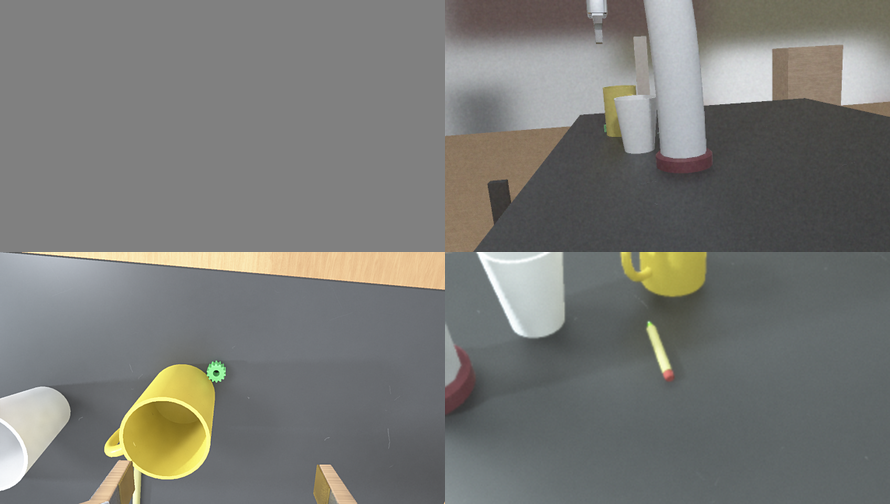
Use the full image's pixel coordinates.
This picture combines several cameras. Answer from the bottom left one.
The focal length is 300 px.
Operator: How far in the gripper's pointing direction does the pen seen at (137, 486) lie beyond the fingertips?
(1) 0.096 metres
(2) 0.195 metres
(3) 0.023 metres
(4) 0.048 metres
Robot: 2
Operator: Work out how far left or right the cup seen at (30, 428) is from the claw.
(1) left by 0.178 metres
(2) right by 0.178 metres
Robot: 1
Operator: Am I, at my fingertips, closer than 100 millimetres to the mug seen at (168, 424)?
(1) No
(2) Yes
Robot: 1
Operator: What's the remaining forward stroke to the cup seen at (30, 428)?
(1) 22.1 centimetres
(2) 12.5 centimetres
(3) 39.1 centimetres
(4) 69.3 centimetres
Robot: 2
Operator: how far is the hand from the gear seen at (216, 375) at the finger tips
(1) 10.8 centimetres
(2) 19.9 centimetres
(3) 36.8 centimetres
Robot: 2
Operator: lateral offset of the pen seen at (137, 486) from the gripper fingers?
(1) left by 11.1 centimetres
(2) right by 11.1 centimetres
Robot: 1
